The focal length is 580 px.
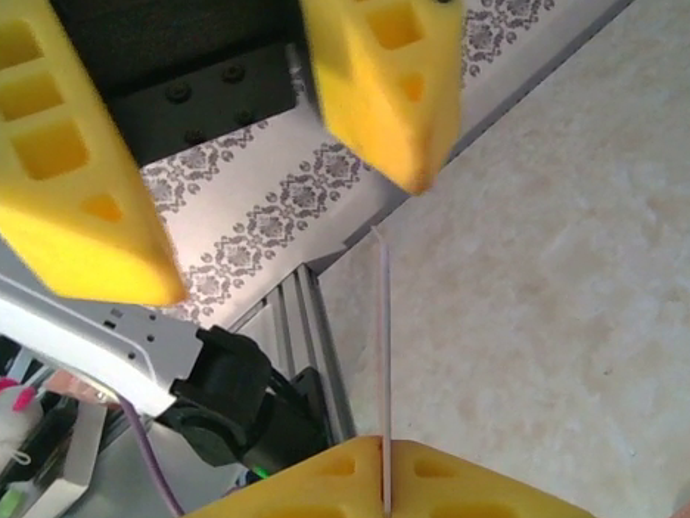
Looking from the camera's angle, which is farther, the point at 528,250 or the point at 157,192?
the point at 157,192

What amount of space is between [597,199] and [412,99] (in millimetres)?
421

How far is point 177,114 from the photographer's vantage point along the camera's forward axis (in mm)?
163

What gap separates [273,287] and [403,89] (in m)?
0.713

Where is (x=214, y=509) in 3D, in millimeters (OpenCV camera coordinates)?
(-15, 30, 70)

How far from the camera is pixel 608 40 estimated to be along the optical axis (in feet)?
2.049

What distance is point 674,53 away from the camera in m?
0.528

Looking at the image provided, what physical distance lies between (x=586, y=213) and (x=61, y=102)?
0.449m

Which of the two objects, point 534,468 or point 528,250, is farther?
point 528,250

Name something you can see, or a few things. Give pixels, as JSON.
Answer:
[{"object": "credit card", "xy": [384, 334]}]

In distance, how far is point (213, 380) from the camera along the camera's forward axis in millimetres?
444

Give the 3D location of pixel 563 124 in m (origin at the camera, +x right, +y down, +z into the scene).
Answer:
(0.225, -0.138, 0.582)

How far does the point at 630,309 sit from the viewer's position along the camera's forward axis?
0.387 m

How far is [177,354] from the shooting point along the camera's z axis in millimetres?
439

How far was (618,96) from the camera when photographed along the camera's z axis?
0.547 metres

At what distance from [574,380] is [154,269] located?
35.2cm

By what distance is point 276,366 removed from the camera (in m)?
0.673
